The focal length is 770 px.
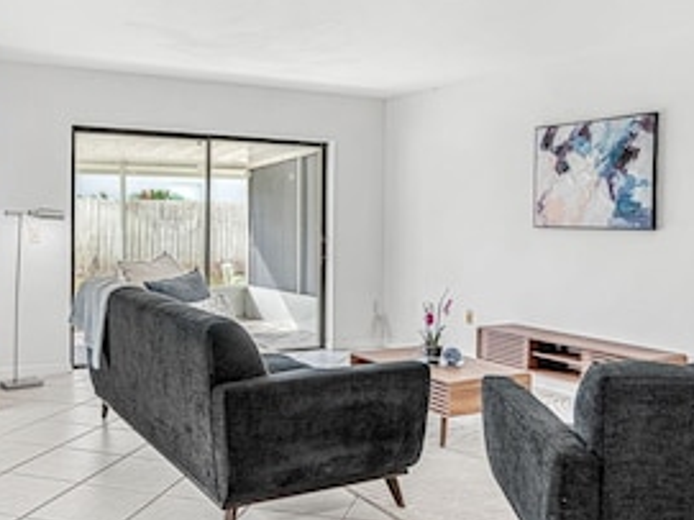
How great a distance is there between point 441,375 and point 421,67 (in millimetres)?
2560

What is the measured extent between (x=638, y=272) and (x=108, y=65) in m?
4.04

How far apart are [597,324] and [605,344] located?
23 cm

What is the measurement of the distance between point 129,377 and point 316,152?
3.94 metres

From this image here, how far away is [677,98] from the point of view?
15.7 feet

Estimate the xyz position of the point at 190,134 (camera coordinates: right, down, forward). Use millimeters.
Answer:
(-1335, -1071, 6396)

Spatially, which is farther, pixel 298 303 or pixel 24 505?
pixel 298 303

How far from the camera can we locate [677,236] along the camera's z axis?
4815mm

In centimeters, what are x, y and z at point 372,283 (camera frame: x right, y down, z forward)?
(23, 21, 749)

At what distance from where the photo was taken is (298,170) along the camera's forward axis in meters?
7.25

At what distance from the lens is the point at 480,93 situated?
246 inches

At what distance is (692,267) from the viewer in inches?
186

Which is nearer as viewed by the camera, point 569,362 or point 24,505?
point 24,505

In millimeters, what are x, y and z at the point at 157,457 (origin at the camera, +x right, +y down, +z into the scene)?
(-1002, 1027, 4022)

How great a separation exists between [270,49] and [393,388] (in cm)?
285

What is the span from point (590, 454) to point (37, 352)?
4806 mm

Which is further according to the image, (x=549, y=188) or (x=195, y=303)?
(x=549, y=188)

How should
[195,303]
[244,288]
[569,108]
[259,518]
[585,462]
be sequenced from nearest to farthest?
[585,462]
[259,518]
[195,303]
[569,108]
[244,288]

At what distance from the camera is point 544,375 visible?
5.37 meters

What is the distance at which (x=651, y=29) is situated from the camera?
184 inches

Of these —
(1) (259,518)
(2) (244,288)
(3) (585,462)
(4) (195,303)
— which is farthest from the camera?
(2) (244,288)

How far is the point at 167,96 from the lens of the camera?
20.5 feet

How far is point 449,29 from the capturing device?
463 centimetres
